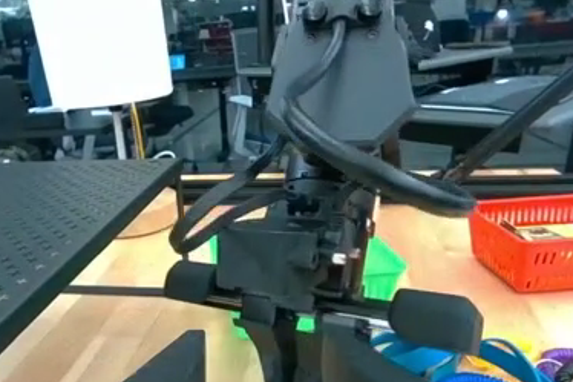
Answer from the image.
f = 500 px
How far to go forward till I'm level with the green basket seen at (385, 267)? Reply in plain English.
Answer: To be level with the green basket, the gripper must still advance 34.5 centimetres.
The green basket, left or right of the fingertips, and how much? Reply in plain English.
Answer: The side-to-side move that centers the gripper on the green basket is 15.1 centimetres right.
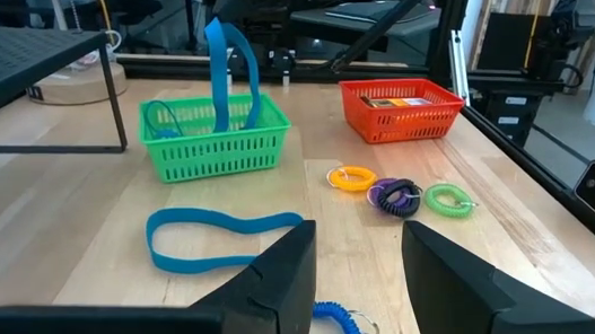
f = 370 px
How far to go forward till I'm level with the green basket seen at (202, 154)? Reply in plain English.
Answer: To be level with the green basket, the gripper must still advance 29.1 centimetres.
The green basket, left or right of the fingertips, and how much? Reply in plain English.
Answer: The side-to-side move that centers the gripper on the green basket is 14.4 centimetres left.
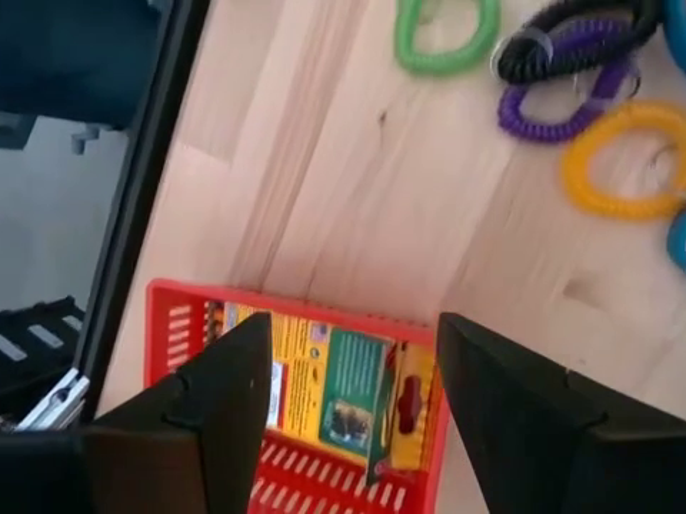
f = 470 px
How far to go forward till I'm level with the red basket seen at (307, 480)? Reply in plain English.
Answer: To be level with the red basket, the gripper must still advance 9.3 centimetres.
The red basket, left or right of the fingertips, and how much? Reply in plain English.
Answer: The side-to-side move that centers the gripper on the red basket is 1.5 centimetres left.
